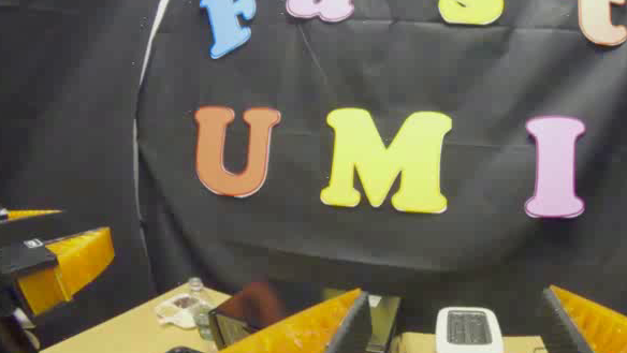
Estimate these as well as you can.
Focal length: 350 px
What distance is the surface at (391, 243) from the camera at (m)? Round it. 0.92 metres
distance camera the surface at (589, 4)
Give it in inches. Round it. 25 inches
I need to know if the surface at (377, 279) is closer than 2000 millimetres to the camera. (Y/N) Y
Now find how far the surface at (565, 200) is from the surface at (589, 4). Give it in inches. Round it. 27 inches
